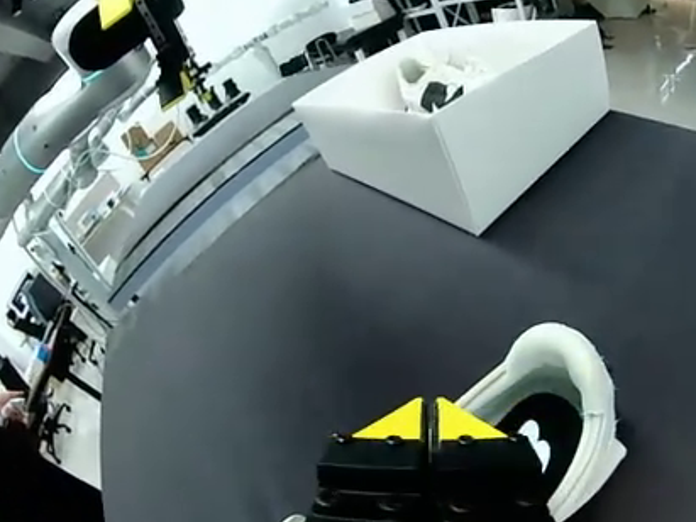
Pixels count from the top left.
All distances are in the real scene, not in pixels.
What's the as-the-crow-flies distance from the point at (393, 16) to the point at (215, 238)?
324.9 centimeters
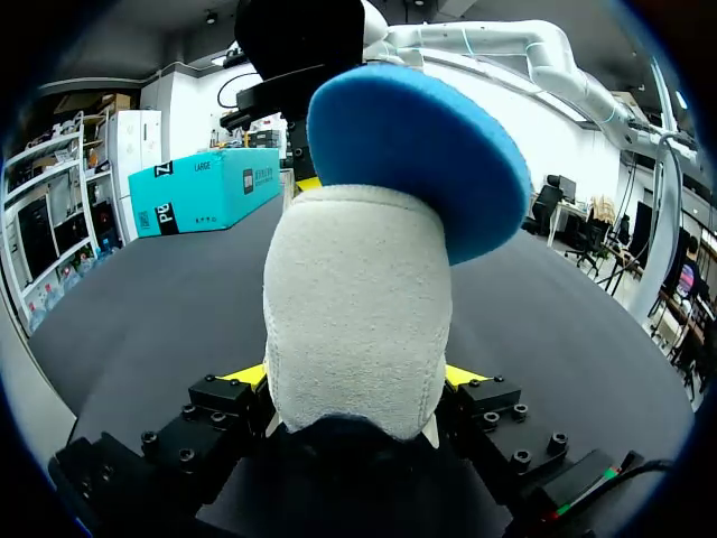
What's the as-the-crow-flies distance from the point at (397, 249) to the point at (219, 281)?
24.7 centimeters
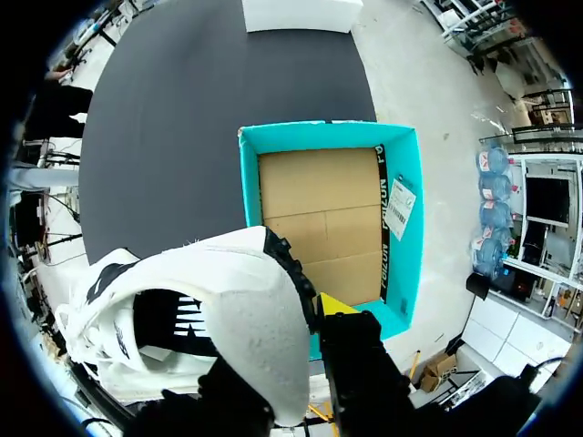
What's the as-the-crow-flies distance from the point at (256, 81) to the point at (351, 175)?
32.1 centimeters
